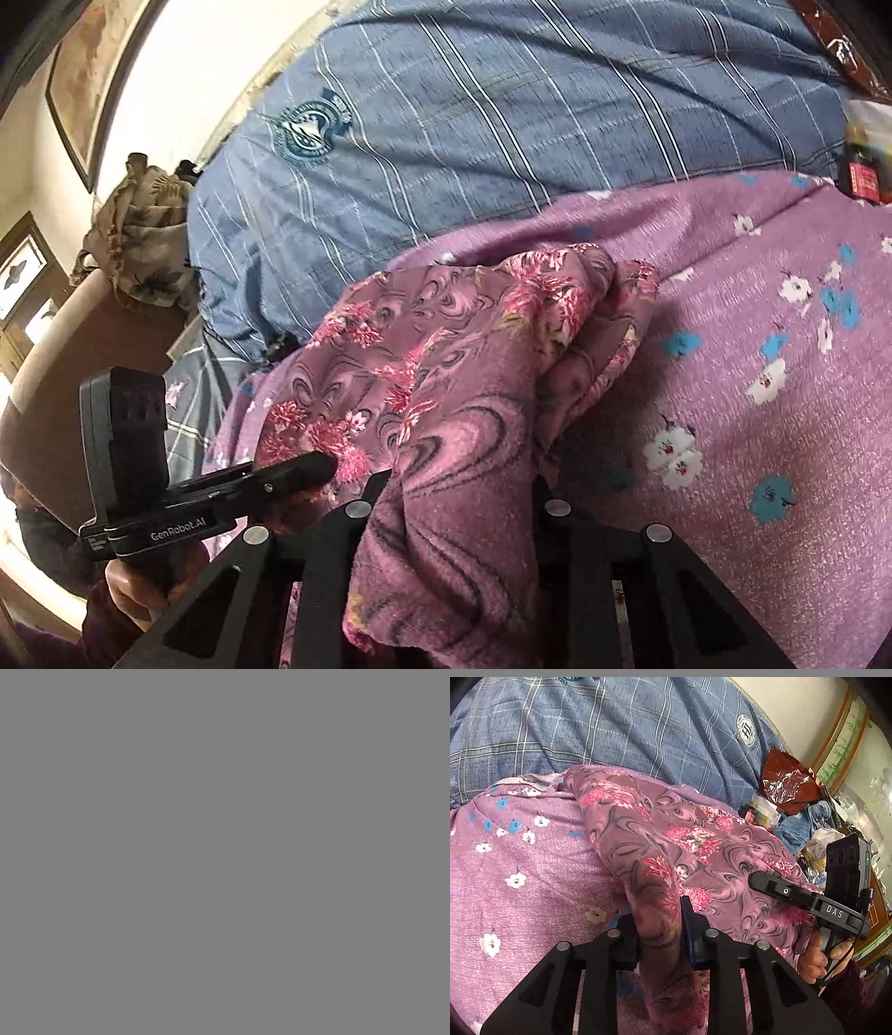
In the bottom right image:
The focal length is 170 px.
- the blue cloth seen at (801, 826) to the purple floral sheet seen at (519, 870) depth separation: 0.349m
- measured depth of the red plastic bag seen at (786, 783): 0.487m
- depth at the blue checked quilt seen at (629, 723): 0.249m
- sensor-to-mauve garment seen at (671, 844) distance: 0.159m
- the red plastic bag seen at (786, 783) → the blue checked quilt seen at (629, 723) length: 0.599m
